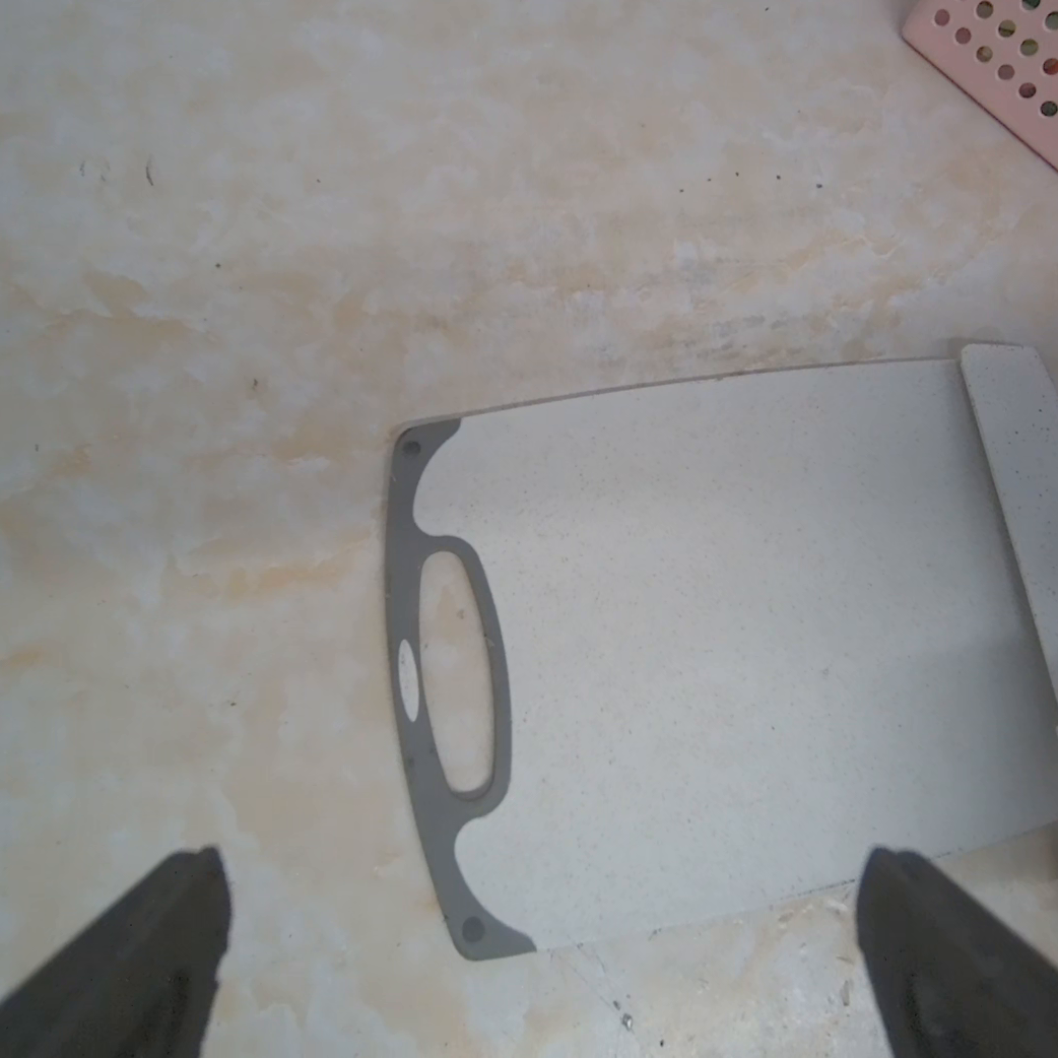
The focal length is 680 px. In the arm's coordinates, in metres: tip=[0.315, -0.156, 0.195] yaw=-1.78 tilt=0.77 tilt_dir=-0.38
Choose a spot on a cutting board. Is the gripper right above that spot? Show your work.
Cutting board: pixel (774, 696)
Where the gripper would land: (438, 742)
Gap right in the image ≈ 0.139 m
Gap up in the image ≈ 0.015 m
Image right, in the arm's axes = (cos(yaw), sin(yaw)) = (cos(-1.78), sin(-1.78)) = (-0.208, -0.978)
Image up, in the arm's axes = (-sin(yaw), cos(yaw)) = (0.978, -0.208)
Move = gap right * image right + gap up * image up = 0.139 * (-0.208, -0.978) + 0.015 * (0.978, -0.208) = (-0.014, -0.139) m
Target = tip + move = (0.315, -0.156) + (-0.014, -0.139) = (0.301, -0.295) m
Length of the move = sqrt((-0.014)^2 + (-0.139)^2) = 0.140 m
Lined up (within 0.02 m)? 0.140 >= 0.02, so no
